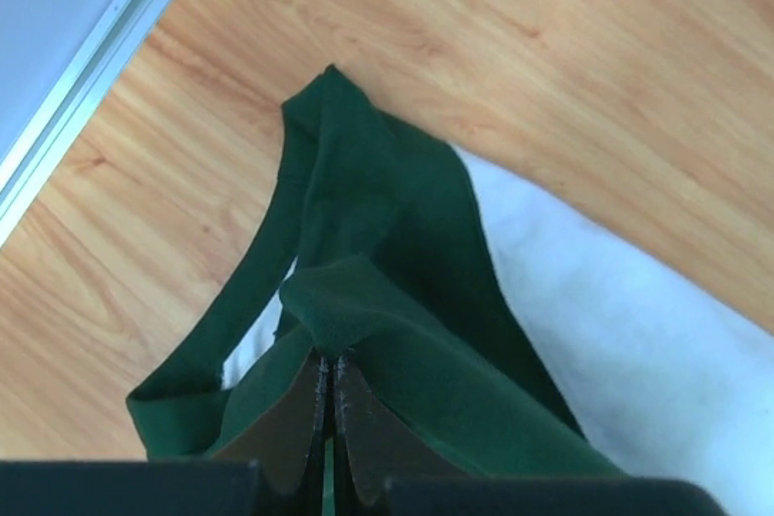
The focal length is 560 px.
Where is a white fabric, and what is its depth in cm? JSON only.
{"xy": [669, 381], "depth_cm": 25.9}
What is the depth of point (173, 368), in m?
0.28
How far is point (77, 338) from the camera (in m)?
0.29
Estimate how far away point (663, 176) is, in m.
0.26
